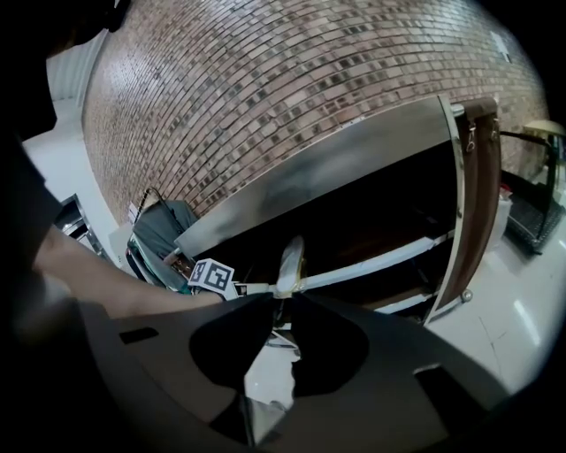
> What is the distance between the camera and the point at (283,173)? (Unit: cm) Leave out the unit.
20.7
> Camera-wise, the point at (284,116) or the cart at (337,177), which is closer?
cart at (337,177)
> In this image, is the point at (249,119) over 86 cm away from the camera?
no
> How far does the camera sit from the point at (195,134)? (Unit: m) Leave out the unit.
0.649
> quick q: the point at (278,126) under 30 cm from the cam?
no
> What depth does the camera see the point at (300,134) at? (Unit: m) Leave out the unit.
0.576
